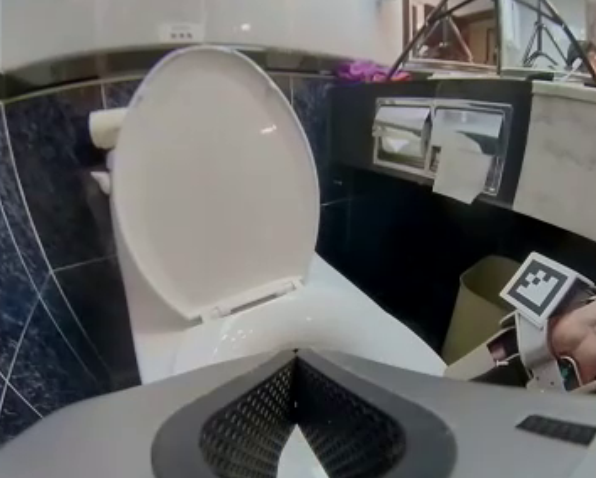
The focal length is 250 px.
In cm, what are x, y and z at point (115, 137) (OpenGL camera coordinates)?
(-34.6, 18.9, -39.6)

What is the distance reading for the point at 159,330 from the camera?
40.3 centimetres

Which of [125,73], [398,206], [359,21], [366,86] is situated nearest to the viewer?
[125,73]

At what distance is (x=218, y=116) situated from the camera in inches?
15.16

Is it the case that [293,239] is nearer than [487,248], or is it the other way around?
[293,239]

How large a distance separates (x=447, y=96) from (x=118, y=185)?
598 mm

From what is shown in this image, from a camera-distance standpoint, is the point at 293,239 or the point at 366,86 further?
the point at 366,86

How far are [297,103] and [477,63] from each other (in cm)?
74.9

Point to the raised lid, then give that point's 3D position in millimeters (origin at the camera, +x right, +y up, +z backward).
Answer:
[211, 182], at (-143, 93, -400)

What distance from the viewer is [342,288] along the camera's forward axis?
0.506m

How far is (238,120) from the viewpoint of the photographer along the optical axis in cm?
40.3

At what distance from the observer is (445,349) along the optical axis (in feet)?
2.439

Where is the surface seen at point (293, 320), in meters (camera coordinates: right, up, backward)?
(-0.007, -0.140, -0.426)

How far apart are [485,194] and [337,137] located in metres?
0.448

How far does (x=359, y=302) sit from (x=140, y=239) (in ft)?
1.277

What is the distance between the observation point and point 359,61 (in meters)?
0.685

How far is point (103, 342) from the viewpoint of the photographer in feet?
2.045

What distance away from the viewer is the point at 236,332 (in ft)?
1.292
